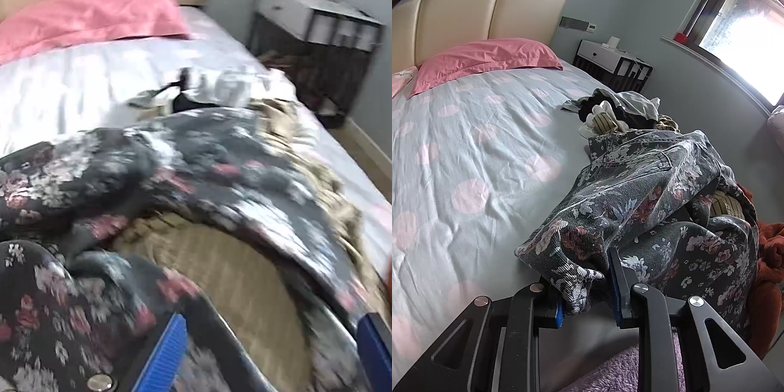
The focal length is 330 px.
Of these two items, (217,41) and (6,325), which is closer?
(6,325)

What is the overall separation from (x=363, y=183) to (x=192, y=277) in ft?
1.504

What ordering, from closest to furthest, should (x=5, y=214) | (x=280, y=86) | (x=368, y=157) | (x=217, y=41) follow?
(x=5, y=214)
(x=280, y=86)
(x=217, y=41)
(x=368, y=157)

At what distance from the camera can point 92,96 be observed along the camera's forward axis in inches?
27.67

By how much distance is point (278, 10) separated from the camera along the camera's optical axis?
127.9 centimetres

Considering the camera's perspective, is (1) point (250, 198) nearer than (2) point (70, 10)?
Yes

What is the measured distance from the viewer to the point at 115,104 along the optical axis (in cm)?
68.1

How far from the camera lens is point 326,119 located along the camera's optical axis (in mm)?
1530

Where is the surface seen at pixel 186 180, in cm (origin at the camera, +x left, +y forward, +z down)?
(0.8, 27.0, -1.3)

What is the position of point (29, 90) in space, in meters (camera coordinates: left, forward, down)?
(0.426, 0.730, -0.263)

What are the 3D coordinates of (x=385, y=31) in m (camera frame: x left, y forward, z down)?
(-0.782, 1.168, -0.762)

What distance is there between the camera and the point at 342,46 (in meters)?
1.218

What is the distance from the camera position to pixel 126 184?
0.260 meters

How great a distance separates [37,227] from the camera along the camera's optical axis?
25.1 cm

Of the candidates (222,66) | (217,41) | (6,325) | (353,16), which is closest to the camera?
(6,325)

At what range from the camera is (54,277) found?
0.224 meters

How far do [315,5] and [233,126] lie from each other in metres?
1.126

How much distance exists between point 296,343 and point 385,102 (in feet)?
4.643

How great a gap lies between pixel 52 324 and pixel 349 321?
212 mm

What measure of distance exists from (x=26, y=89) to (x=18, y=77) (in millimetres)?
101

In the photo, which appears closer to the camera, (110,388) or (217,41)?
(110,388)

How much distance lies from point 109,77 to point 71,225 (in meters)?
0.613

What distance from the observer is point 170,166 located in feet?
0.908
